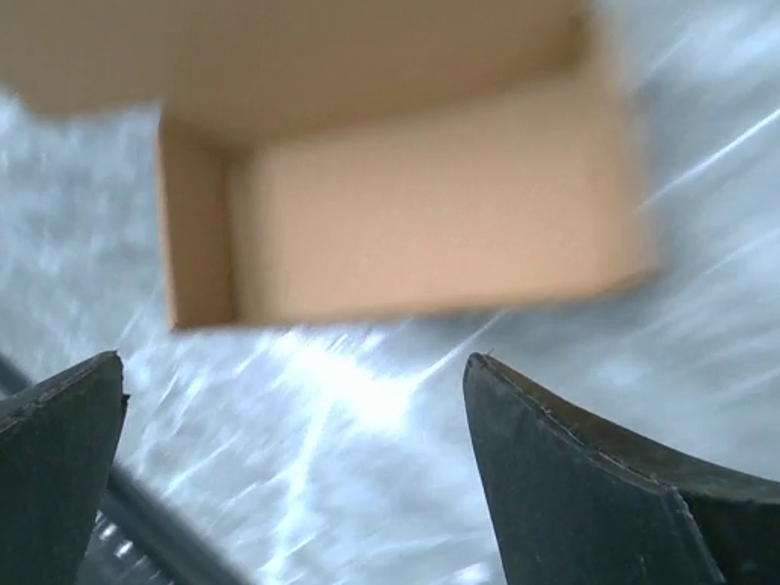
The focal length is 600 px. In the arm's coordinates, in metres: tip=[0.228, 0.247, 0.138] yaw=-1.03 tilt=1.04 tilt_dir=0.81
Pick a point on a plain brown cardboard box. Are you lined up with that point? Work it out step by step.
Plain brown cardboard box: pixel (395, 138)
Where the gripper would land if it went straight down: (419, 363)
Gap right in the image ≈ -0.008 m
Gap up in the image ≈ 0.102 m
Image right, in the arm's axes = (cos(yaw), sin(yaw)) = (cos(-1.03), sin(-1.03)) = (0.515, -0.857)
Image up, in the arm's axes = (-sin(yaw), cos(yaw)) = (0.857, 0.515)
Move = gap right × image right + gap up × image up = -0.008 × (0.515, -0.857) + 0.102 × (0.857, 0.515) = (0.083, 0.059) m
New position = tip + move = (0.228, 0.247) + (0.083, 0.059) = (0.311, 0.306) m
Distance to move = √(0.083² + 0.059²) = 0.102 m
Lined up (within 0.02 m)? 0.102 ≥ 0.02, so no
